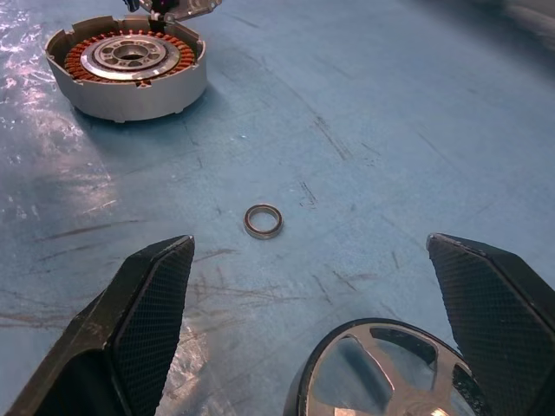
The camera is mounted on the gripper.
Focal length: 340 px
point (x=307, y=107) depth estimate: 0.253 m
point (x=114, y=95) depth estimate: 0.196 m
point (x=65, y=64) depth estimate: 0.213 m
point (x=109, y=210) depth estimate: 0.175 m
